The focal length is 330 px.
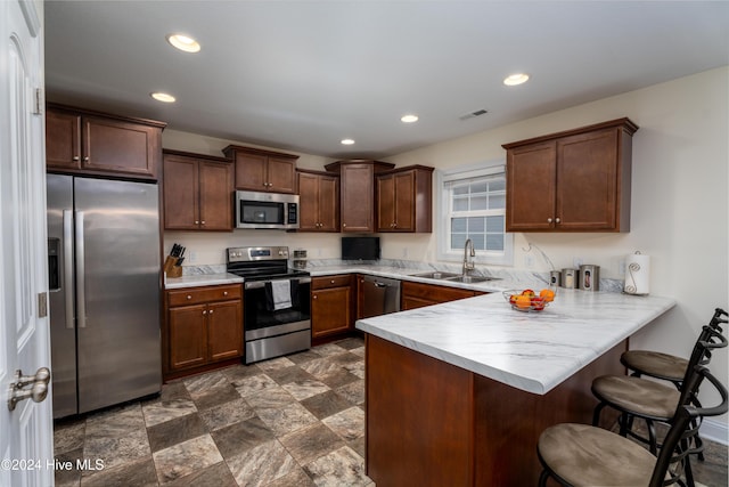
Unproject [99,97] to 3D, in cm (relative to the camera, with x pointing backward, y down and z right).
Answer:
(-269, -120, -217)

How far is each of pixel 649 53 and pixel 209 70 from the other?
2869 millimetres

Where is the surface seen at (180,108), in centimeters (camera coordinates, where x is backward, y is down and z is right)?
(-296, -121, -166)

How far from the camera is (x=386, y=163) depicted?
455cm

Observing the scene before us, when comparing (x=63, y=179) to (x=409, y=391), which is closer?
(x=409, y=391)

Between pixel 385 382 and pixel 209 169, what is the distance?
2959 mm

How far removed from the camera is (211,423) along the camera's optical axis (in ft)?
7.73

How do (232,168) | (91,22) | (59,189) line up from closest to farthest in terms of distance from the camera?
(91,22)
(59,189)
(232,168)

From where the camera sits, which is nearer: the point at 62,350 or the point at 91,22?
the point at 91,22

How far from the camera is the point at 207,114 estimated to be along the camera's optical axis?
10.1ft

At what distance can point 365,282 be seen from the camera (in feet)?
13.6

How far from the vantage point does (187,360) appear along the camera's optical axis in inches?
120

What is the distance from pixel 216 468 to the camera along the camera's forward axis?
191cm

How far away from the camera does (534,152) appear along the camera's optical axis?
9.39 feet

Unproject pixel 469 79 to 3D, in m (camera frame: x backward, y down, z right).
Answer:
(-2.38, -1.19, 0.77)

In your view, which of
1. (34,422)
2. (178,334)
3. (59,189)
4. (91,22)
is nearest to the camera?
(34,422)

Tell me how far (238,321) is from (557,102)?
3591mm

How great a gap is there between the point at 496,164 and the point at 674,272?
175 cm

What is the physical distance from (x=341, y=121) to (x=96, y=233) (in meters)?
2.25

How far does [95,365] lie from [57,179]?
1378mm

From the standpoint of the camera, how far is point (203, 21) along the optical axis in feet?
5.73

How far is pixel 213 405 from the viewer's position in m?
2.61

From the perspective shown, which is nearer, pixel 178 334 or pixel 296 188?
pixel 178 334
